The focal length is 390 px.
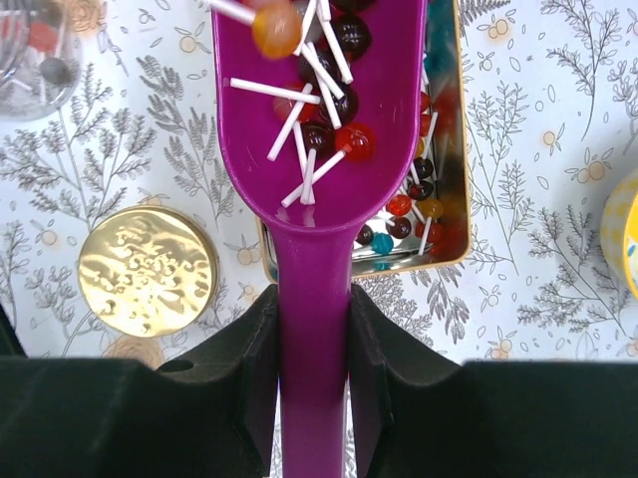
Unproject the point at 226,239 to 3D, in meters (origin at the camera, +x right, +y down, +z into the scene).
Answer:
(-0.060, -0.003, 0.254)

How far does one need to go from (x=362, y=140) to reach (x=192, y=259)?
0.16 m

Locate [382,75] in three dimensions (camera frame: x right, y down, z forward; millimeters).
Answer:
(19, -51, 119)

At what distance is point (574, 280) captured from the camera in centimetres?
27.9

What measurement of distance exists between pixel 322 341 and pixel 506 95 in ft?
0.73

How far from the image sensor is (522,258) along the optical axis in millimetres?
273

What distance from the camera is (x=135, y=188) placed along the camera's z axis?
24.5 centimetres

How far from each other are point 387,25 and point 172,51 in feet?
0.56

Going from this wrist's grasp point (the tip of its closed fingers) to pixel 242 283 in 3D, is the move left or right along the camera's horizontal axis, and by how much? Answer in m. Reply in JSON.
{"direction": "left", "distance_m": 0.049}

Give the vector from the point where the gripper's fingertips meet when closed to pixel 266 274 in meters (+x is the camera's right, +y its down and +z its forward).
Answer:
(-0.032, 0.000, 0.096)

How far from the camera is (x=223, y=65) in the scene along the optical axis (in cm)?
10.9

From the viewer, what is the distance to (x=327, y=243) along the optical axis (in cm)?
11.0

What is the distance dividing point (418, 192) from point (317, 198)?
0.457ft

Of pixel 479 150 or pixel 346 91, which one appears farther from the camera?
pixel 479 150

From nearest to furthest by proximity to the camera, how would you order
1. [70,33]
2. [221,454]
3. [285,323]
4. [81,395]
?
[81,395]
[221,454]
[285,323]
[70,33]

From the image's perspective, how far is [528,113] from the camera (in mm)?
257

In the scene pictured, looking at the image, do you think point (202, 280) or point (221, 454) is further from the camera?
point (202, 280)

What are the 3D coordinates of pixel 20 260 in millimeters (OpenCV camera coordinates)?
(-190, 11, 246)

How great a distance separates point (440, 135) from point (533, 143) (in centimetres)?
7.5

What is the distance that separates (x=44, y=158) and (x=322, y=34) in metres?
0.21

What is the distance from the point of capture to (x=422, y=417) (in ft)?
0.16

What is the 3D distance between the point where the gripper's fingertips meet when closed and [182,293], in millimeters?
129

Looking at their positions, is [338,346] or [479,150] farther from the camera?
[479,150]

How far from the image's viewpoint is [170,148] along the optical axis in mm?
242

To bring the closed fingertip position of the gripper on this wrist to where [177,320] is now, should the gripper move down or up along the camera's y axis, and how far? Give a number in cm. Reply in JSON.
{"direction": "down", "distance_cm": 3.0}

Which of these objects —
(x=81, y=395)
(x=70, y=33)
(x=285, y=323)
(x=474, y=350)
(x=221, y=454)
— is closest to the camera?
(x=81, y=395)

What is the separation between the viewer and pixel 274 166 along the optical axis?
12.6 centimetres
